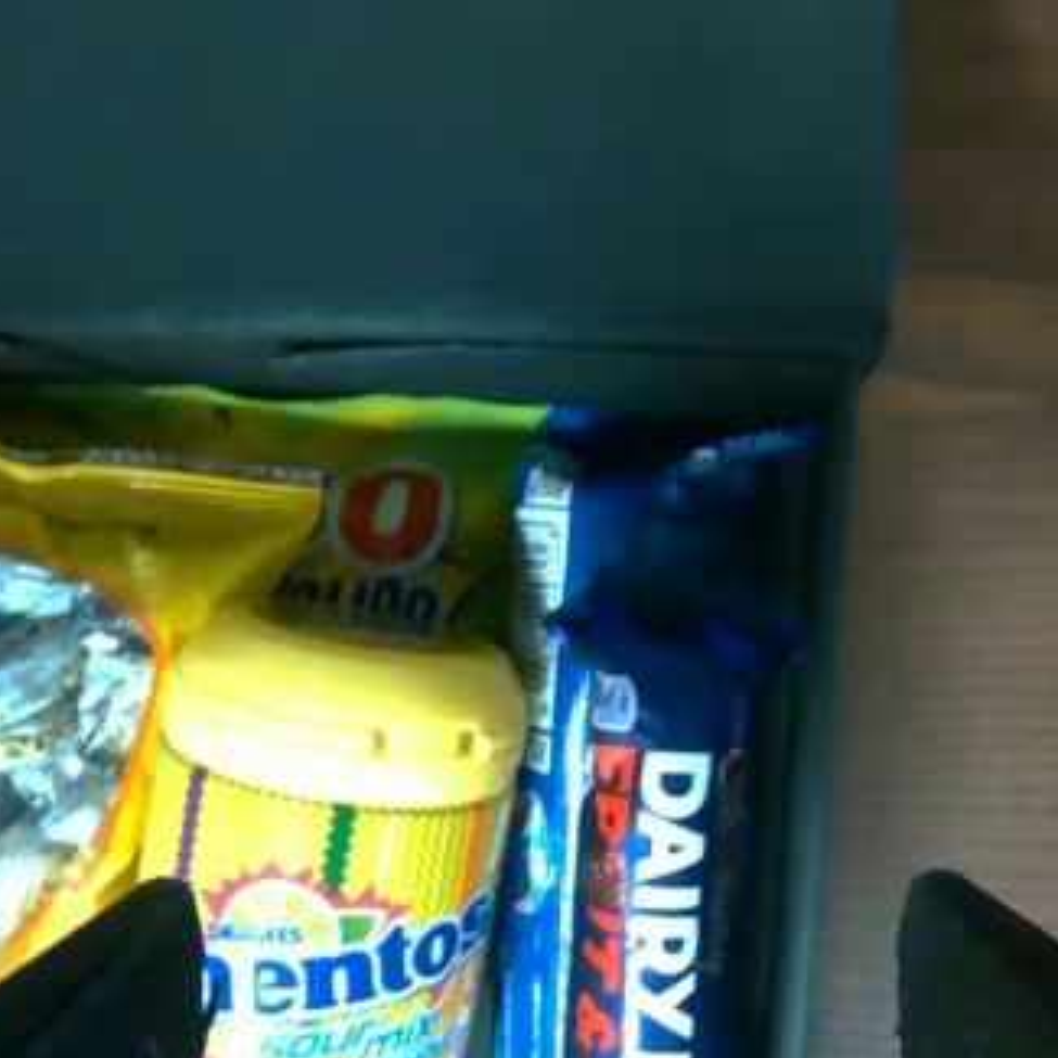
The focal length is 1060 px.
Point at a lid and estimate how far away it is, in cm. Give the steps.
Pixel: (369, 721)
Edges: (167, 689), (522, 738)
Apparent size = sqrt((522 - 167)^2 + (738 - 689)^2) = 358 px
True size ≈ 5.4 cm
Depth = focal length * true size / apparent size = 1060 * 5.4 / 358 = 16.0 cm
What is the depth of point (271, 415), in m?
0.197
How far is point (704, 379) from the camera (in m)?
0.136
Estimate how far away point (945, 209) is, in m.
0.198
